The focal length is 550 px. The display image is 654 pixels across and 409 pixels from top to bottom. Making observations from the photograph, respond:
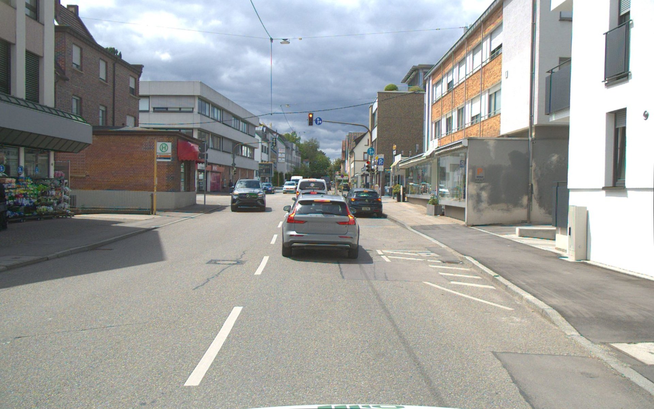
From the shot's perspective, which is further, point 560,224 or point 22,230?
point 22,230

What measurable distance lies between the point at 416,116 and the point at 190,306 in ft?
180

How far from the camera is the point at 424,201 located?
34047 mm

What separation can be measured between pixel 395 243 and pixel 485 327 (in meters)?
10.4

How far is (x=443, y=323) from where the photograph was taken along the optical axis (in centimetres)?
674

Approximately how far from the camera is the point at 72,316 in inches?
265

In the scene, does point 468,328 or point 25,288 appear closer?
point 468,328

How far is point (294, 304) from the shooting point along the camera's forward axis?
25.1 feet

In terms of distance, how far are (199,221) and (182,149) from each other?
8.22 m

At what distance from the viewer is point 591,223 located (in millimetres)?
12752

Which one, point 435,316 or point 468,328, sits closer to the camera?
point 468,328

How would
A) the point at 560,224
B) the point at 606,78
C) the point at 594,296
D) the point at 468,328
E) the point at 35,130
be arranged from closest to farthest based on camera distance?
1. the point at 468,328
2. the point at 594,296
3. the point at 606,78
4. the point at 560,224
5. the point at 35,130

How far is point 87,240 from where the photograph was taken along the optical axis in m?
16.0

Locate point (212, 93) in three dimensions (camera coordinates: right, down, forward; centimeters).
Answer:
(-1491, -1271, 6826)

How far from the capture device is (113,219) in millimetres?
23272

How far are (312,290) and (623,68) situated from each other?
7.89m

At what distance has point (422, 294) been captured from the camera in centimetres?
863

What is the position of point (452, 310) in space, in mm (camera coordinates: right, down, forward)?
(1637, 1421, 7509)

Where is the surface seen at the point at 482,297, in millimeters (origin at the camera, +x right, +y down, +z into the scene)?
(2352, 1435, 8598)

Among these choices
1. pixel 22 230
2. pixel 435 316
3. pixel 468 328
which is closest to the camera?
pixel 468 328

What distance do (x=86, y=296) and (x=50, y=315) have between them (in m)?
1.24

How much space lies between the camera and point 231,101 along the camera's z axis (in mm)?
77113

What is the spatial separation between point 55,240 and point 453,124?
88.6 ft
